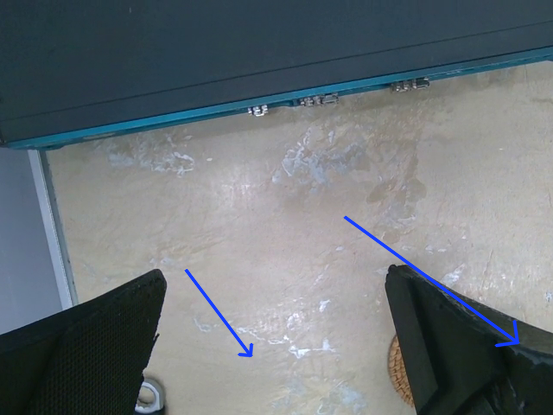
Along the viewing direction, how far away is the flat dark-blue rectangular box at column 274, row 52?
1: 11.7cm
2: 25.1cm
2: 25.1cm
